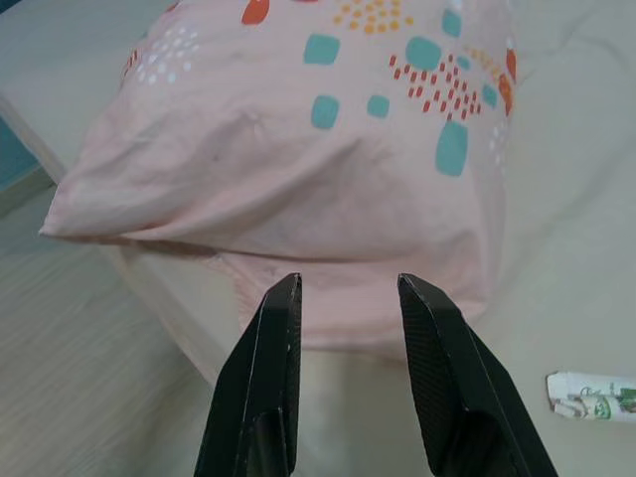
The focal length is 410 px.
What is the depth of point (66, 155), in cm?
50.7
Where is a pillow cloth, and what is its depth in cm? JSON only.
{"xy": [321, 139], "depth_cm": 26.9}
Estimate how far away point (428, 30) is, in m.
0.30
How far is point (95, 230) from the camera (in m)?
0.33
